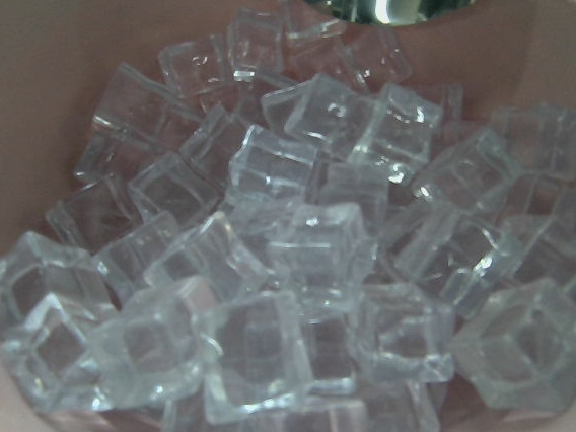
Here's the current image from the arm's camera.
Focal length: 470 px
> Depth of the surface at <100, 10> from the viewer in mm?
about 179 millimeters
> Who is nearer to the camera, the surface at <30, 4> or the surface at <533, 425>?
the surface at <533, 425>
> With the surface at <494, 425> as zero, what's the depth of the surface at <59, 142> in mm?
about 59 millimeters
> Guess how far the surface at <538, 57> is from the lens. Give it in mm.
about 164 millimeters
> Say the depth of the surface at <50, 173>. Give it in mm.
about 185 millimeters
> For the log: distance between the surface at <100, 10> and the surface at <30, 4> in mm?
about 23 millimeters
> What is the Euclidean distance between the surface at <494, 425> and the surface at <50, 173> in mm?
about 176 millimeters
